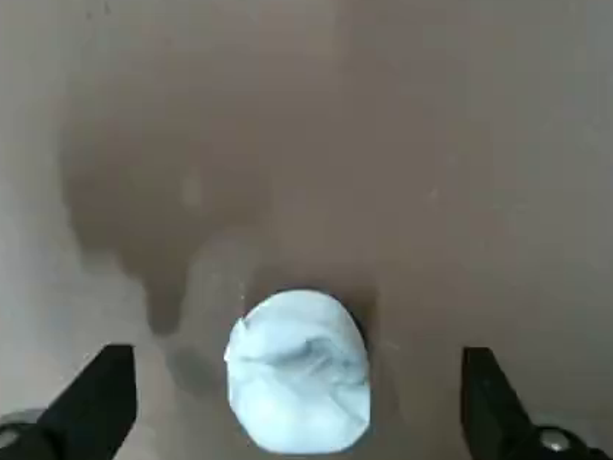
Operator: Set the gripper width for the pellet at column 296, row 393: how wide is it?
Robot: About 1.5 in.
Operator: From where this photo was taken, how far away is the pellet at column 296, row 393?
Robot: About 5.8 in.
